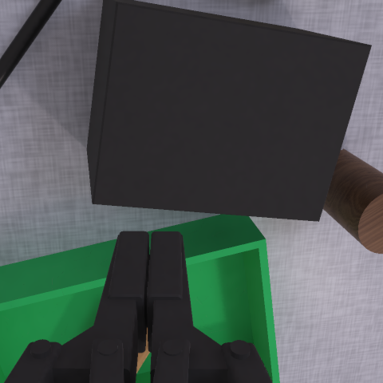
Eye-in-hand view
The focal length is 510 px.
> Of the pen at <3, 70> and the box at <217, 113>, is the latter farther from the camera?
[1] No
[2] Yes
1
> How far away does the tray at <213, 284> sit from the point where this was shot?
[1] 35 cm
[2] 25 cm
1
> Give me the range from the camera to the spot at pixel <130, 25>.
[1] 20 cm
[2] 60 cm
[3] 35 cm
1
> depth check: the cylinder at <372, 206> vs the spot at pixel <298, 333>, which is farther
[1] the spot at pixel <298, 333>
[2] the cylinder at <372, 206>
1
